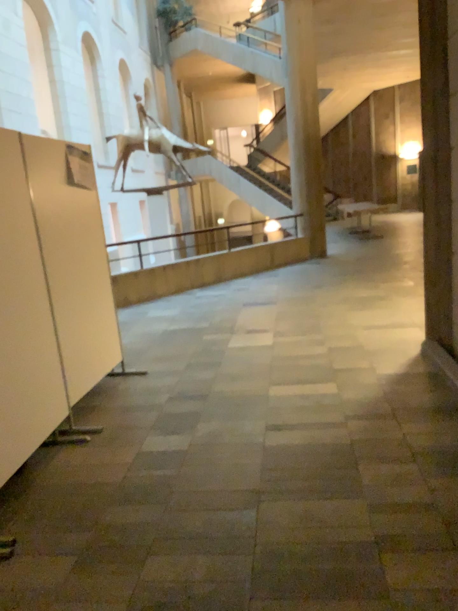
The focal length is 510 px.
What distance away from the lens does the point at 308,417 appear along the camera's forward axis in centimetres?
331

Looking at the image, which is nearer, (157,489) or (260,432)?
(157,489)

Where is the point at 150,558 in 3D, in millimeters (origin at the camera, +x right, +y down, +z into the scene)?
(-333, 1065, 2150)

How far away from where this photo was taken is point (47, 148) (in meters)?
3.39

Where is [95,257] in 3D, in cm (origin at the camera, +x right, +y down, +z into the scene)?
(-108, -37, 414)

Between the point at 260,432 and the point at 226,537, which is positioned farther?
the point at 260,432

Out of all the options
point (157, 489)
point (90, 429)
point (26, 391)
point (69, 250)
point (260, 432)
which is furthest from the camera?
point (69, 250)

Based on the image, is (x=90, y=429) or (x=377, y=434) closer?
(x=377, y=434)

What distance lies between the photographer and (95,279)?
411 cm

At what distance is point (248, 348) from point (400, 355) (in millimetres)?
1405

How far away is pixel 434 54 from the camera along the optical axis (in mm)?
3850

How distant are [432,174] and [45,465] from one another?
3.43m

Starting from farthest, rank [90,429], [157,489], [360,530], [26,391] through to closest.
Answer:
[90,429] → [26,391] → [157,489] → [360,530]

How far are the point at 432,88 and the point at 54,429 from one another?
3672 millimetres

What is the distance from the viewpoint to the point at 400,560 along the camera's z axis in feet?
6.58

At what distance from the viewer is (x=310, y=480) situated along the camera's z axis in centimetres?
261

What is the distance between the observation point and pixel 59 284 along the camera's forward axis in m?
3.43

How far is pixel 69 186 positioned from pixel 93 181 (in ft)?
1.89

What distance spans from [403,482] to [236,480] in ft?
2.73

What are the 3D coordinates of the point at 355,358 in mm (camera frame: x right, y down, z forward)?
(1049, 454, 4297)

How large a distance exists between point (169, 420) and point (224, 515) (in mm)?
1171

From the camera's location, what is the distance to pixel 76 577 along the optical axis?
208 cm

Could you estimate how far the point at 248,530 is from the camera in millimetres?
2271
